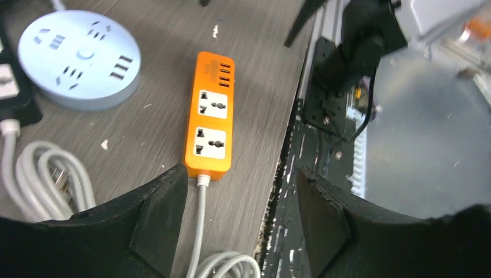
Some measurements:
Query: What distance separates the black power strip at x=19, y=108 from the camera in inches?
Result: 8.6in
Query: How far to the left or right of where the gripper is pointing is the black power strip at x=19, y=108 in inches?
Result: left: 7.8in
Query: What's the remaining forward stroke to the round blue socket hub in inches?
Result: 5.8in
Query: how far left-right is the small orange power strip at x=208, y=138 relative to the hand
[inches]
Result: left: 1.5in
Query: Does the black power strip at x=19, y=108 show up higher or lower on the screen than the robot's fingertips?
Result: higher
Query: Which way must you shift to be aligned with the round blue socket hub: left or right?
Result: left
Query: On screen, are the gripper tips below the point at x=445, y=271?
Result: no
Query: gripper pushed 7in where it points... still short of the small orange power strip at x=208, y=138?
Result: no
